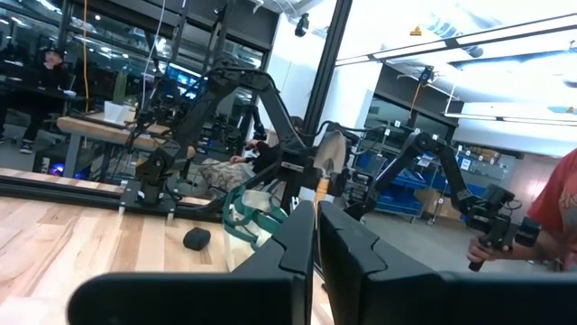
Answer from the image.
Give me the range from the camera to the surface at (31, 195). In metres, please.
0.6 m

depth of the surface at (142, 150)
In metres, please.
1.7 m

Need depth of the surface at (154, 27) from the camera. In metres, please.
3.5 m

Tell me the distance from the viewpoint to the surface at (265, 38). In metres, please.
3.8 m

